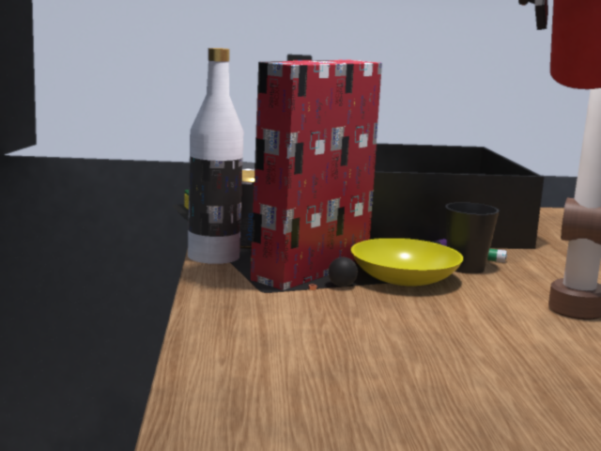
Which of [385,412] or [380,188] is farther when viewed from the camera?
[380,188]

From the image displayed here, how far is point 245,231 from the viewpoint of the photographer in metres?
1.284

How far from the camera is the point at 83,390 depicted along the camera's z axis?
93.57 inches

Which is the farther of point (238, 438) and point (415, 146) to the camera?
point (415, 146)

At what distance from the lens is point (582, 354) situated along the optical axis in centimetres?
94.6

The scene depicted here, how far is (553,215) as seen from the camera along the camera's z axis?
1.623 m

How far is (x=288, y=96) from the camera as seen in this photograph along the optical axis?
1.050m

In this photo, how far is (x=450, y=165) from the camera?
64.16 inches

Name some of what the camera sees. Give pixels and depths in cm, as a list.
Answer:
- bottle (215, 170): 117.8 cm
- bowl (406, 258): 123.9 cm

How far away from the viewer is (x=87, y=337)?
2748 mm

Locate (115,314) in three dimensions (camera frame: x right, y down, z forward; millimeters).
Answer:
(-652, 312, 2966)

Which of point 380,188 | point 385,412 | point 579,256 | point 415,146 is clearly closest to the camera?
point 385,412

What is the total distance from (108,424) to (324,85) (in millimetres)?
1408

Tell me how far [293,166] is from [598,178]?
0.378m

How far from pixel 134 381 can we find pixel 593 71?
6.581 feet

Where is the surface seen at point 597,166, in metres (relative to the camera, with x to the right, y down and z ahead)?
(0.365, -0.072, 1.036)

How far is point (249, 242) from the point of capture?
4.227ft

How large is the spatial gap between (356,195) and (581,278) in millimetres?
326
